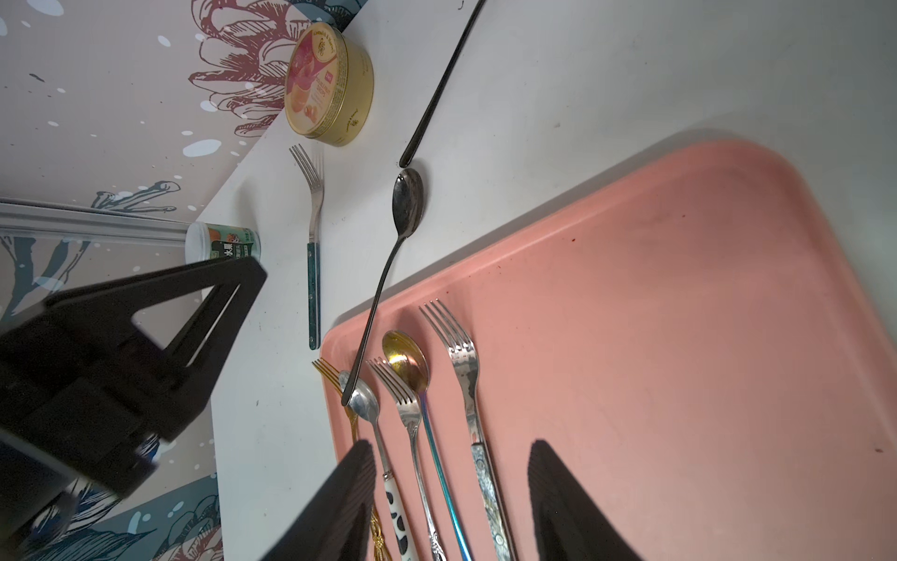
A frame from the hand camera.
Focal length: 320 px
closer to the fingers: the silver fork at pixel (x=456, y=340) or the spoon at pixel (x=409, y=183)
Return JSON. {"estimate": "silver fork"}
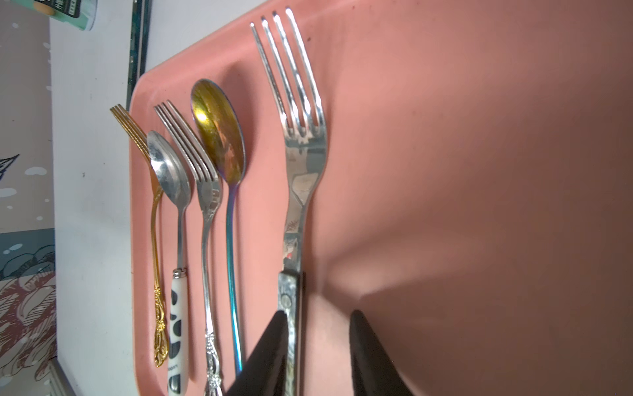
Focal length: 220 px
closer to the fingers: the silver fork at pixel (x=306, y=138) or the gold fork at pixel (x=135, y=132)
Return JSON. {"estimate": "silver fork"}
